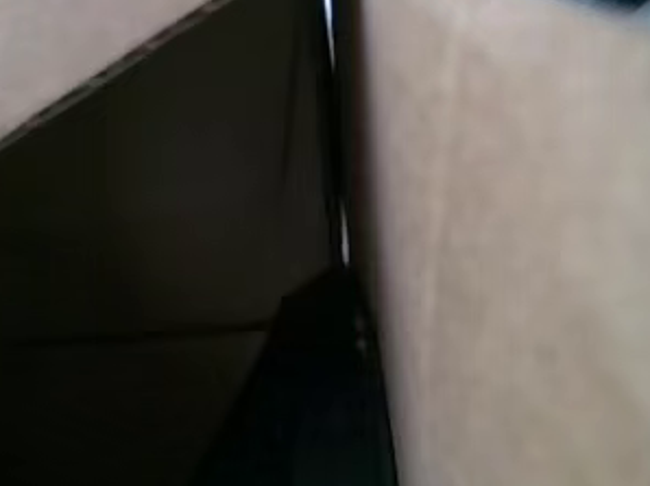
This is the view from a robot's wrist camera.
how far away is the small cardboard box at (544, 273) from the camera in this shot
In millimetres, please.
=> 71
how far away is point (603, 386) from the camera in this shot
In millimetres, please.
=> 59
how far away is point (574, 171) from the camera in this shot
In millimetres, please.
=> 66
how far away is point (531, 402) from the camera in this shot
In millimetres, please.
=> 73
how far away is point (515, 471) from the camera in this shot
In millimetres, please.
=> 76
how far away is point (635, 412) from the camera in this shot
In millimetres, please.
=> 55
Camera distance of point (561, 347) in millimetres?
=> 67
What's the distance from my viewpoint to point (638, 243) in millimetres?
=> 54
